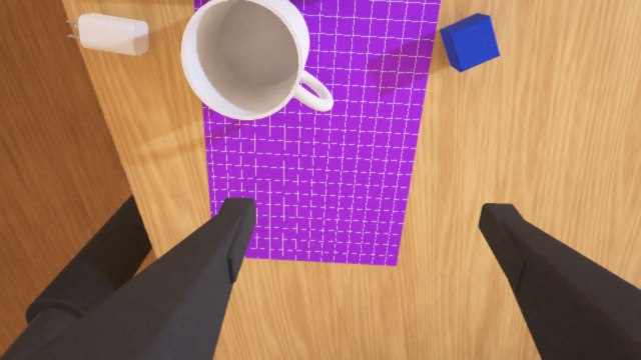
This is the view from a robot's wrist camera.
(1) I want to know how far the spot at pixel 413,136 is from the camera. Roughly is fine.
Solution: around 432 mm
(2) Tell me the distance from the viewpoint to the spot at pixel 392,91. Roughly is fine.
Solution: around 411 mm
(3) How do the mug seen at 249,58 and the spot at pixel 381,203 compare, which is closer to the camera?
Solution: the mug seen at 249,58
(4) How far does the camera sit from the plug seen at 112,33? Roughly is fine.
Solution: around 360 mm
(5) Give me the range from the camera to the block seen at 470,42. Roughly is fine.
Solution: around 355 mm
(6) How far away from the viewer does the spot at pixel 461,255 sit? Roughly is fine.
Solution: around 500 mm
